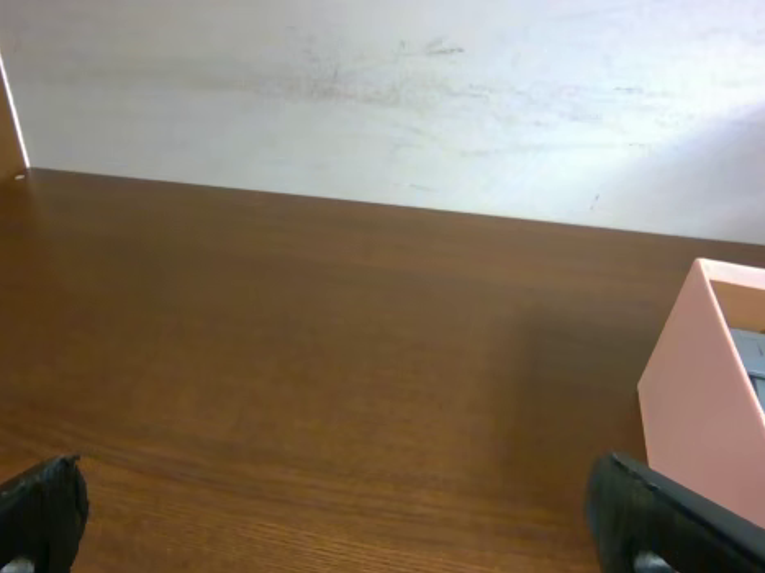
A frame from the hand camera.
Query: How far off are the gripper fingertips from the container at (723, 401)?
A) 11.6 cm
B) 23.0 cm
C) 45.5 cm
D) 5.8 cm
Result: B
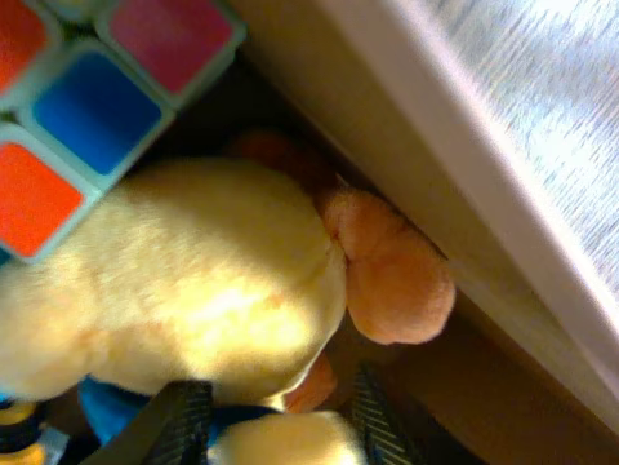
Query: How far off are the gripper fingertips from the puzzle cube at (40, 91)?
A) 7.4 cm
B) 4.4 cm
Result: A
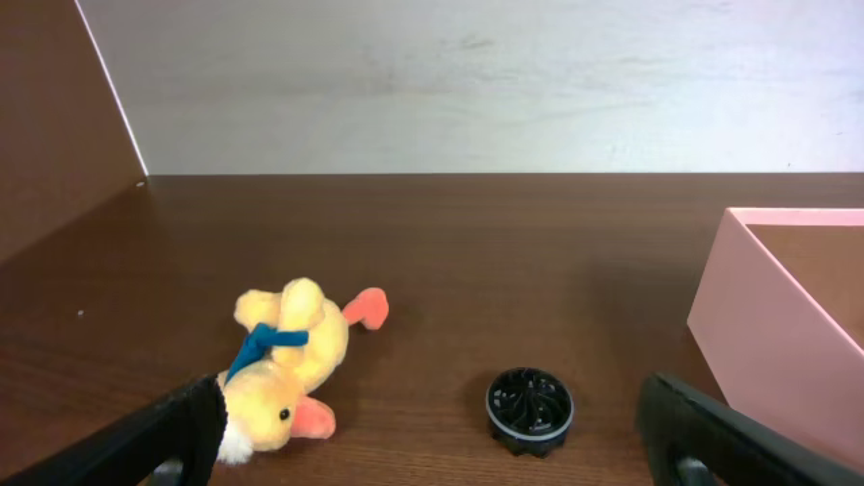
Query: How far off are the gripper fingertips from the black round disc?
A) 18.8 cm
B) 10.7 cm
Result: A
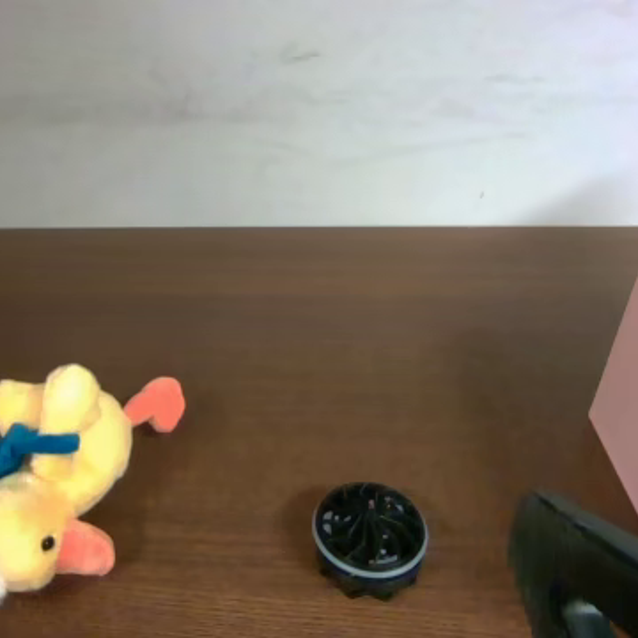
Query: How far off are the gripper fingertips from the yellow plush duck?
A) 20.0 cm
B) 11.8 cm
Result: A
